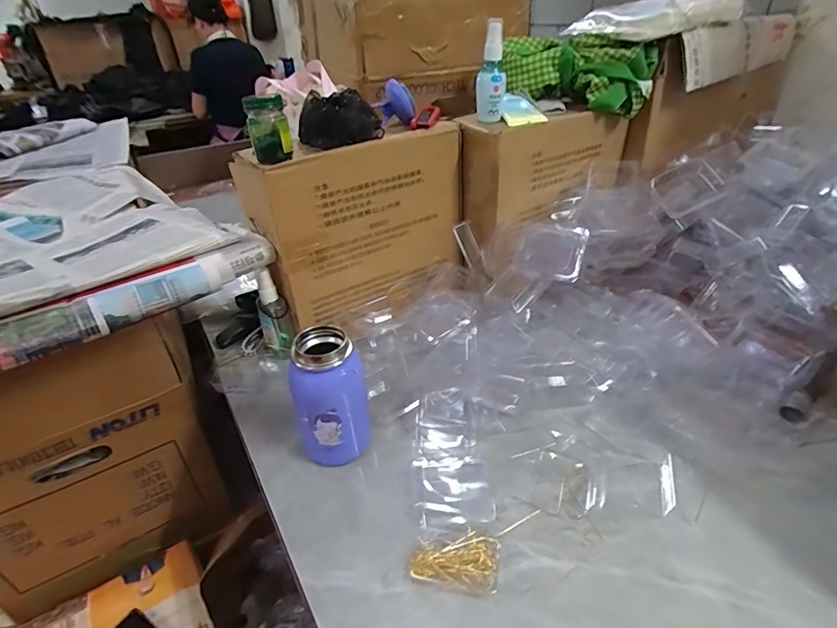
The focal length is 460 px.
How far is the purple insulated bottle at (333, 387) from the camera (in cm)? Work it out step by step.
Endpoints: (316, 326), (343, 465)
Physical size ≈ 14.5 cm
Apparent size = √((343 − 316)² + (465 − 326)²) = 142 px
Distance from the camera = focal length × physical size / apparent size = 460 × 14.5 / 142 = 47.0 cm
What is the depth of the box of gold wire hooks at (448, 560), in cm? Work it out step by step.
Endpoints: (408, 562), (498, 562)
Physical size ≈ 7.7 cm
Apparent size = 498 − 408 = 90 px
Distance from the camera = focal length × physical size / apparent size = 460 × 7.7 / 90 = 39.4 cm
